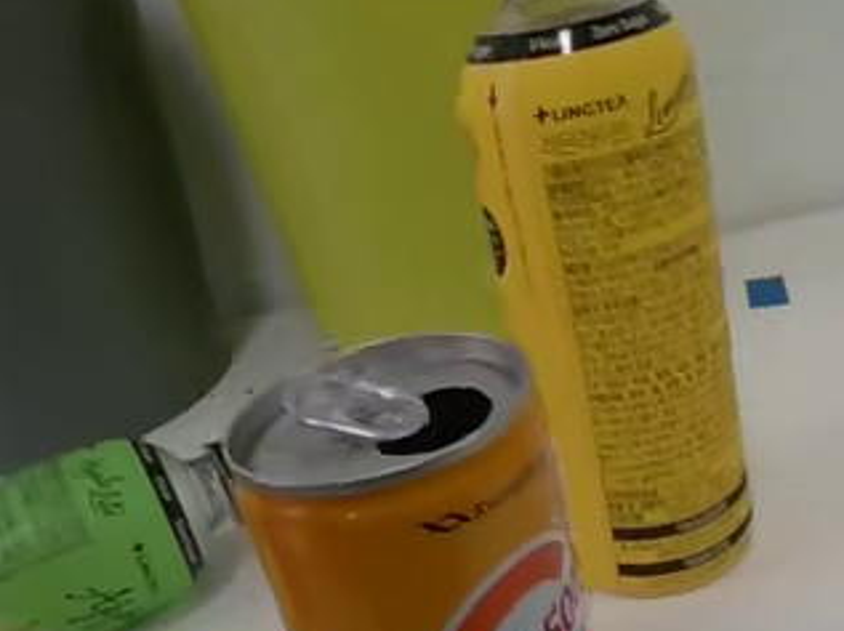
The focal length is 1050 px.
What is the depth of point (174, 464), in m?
0.37
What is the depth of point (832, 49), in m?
0.55
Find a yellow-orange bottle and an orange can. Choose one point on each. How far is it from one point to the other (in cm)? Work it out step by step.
Yellow-orange bottle: at (592, 174), depth ~ 26.0 cm
Orange can: at (419, 547), depth ~ 15.4 cm
Difference in the image plane ~ 9.0 cm
Depth difference = 26.0 - 15.4 = 10.6 cm
Distance = sqrt(difference in the image plane**2 + depth difference**2) = sqrt(9.0**2 + 10.6**2) = 13.9 cm
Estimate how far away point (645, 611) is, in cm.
32.1
